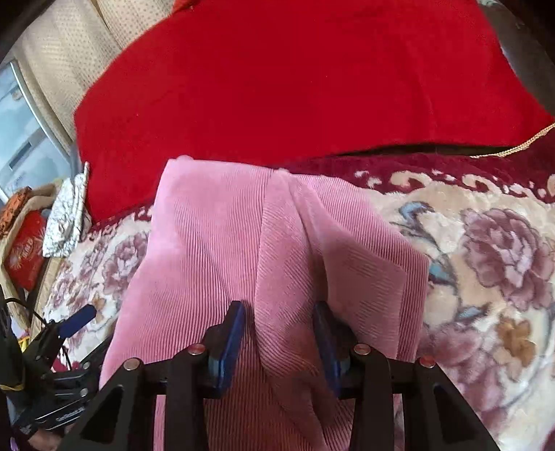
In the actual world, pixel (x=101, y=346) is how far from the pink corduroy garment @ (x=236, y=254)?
14.0 cm
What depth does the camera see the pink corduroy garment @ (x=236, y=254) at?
12.5 cm
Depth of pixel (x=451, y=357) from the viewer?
9.7 cm
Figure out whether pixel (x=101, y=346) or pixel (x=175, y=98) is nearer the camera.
pixel (x=101, y=346)
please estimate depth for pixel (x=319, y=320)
9.3 cm
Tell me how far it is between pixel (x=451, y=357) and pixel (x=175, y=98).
59.2 cm
